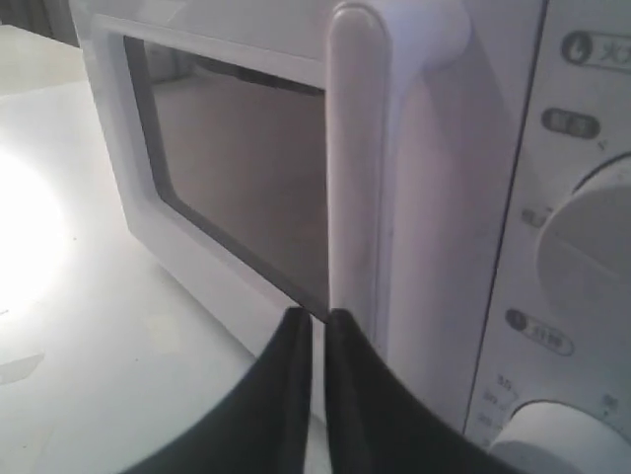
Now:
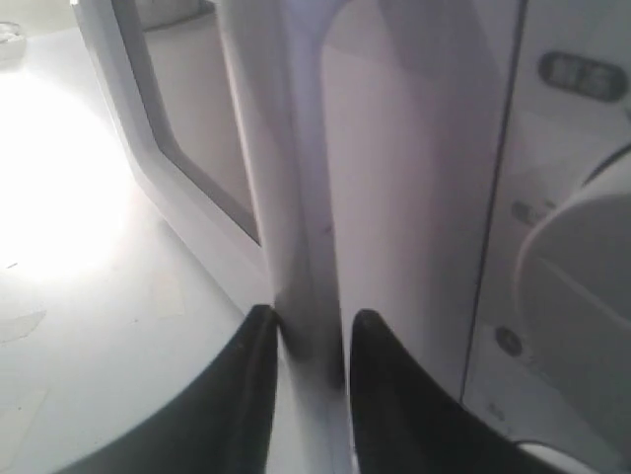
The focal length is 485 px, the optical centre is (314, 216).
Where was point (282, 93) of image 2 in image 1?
[370, 133]
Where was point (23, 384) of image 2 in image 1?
[28, 424]
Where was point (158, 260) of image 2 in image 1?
[152, 302]
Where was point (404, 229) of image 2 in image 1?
[432, 240]
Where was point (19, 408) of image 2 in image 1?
[26, 446]
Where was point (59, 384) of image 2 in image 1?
[65, 422]
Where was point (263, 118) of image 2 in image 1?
[354, 150]
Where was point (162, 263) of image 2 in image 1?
[156, 304]
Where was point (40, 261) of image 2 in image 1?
[32, 306]
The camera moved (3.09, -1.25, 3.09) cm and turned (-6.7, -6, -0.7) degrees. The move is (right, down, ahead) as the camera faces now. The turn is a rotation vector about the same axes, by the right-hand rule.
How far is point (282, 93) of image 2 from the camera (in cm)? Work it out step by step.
Match in image 1: (370, 133)
Lens distortion: small
Corrected for the turn = (370, 133) rotated by (6.7, 6, 0.7) degrees = (426, 72)
Shift in x = 426 - 282 = 144 px
Pixels from centre = 426 - 314 = 112 px
Depth = (focal length * move right - pixels from centre * move ahead) / shift = (485 * 3.09 - 112 * 3.09) / 144 = (1498.65 - 346.08) / 144 = 1152.57 / 144 = 8.0 cm
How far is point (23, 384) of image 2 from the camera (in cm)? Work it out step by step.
Match in image 1: (28, 424)
Lens distortion: small
Corrected for the turn = (28, 424) rotated by (6.7, 6, 0.7) degrees = (100, 348)
Shift in x = 100 - 23 = 77 px
Pixels from centre = 100 - 314 = -214 px
Depth = (focal length * move right - pixels from centre * move ahead) / shift = (485 * 3.09 - (-214) * 3.09) / 77 = (1498.65 - (-661.26)) / 77 = 2159.91 / 77 = 28.1 cm
